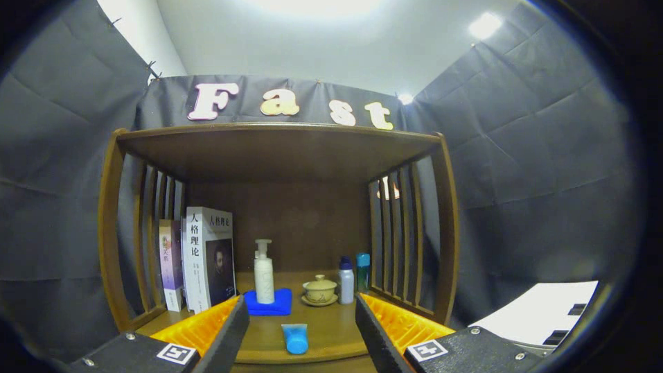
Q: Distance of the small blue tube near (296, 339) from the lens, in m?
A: Approximately 0.260 meters.
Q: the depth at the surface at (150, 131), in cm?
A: Depth: 24.7 centimeters.
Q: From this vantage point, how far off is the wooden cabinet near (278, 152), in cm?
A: I'd say 39.4 centimeters.
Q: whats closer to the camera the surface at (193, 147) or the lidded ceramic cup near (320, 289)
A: The surface at (193, 147), I think.
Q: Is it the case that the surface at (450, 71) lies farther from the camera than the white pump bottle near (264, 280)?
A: yes
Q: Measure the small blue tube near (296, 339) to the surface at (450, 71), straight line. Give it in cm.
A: Close to 164.3 centimeters.
